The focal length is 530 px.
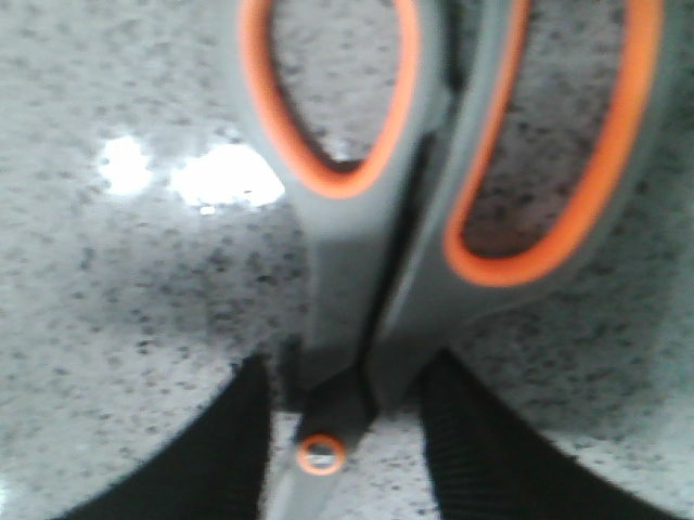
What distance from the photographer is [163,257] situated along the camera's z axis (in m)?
0.106

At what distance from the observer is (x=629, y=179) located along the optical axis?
91mm

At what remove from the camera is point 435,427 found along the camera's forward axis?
0.103 m

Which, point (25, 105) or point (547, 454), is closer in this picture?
point (547, 454)

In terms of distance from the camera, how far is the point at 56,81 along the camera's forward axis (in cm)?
9.5

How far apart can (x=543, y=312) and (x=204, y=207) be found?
70mm

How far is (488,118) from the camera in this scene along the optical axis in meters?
0.087

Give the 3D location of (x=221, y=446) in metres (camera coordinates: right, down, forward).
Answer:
(-0.019, 0.029, 0.078)

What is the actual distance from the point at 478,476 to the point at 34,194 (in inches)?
3.67

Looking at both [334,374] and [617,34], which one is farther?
[334,374]

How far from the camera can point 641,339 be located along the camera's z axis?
10.8 cm

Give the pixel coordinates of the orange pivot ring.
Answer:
(320, 453)

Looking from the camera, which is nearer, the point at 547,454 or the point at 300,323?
the point at 547,454

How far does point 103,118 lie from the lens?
0.317 feet

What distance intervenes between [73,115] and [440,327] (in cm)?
7.8

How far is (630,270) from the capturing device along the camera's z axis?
10.3cm

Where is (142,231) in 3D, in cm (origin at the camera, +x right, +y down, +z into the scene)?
(-4.1, -0.3, 10.4)

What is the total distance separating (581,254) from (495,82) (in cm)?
3.4
